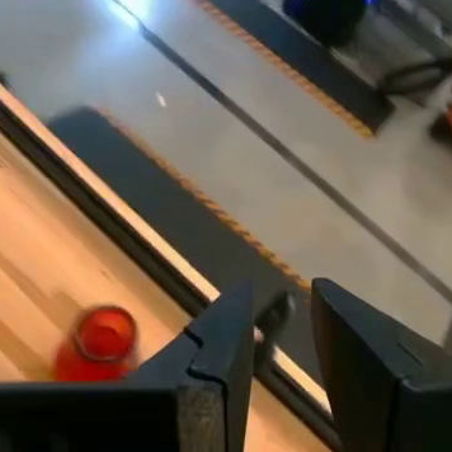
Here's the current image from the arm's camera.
To bring the tool in line with the red vase @ <97, 348>, nudge it left.
To be aimed dead at the red vase @ <97, 348>, I should move in my camera view down.
